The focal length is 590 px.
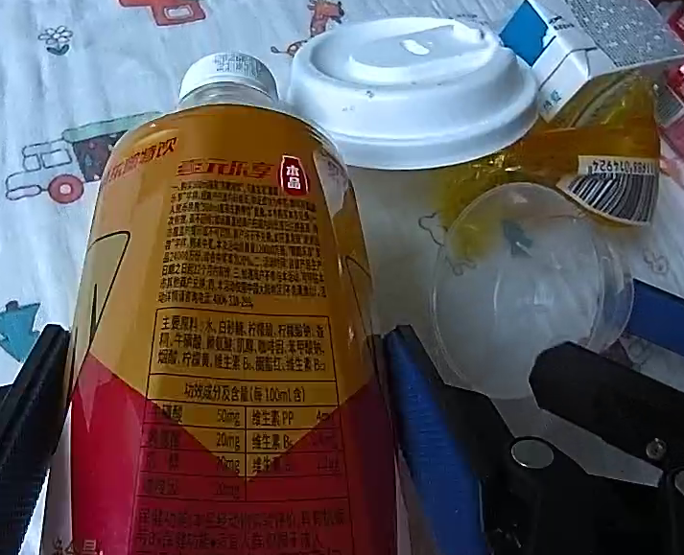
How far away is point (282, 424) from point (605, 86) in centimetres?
18.6

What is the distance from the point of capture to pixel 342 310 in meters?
0.11

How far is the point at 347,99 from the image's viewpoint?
0.17m

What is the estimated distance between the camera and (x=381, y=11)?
0.863 feet

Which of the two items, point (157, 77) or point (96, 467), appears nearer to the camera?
point (96, 467)

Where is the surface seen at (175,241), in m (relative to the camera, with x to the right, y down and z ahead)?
(-0.029, -0.006, 0.102)

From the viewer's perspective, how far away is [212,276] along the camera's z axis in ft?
0.33

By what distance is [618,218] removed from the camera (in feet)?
0.65

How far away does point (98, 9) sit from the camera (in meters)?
0.21

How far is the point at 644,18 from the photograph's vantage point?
0.23m

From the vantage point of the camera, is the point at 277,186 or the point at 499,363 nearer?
the point at 277,186

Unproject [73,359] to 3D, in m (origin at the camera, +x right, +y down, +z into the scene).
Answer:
(-0.048, 0.016, 0.100)

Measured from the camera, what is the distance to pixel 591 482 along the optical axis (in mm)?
78

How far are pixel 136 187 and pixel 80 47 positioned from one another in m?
0.12

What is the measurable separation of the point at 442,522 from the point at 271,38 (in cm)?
20.3

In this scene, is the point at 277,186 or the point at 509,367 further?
the point at 509,367

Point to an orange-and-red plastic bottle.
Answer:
(224, 428)
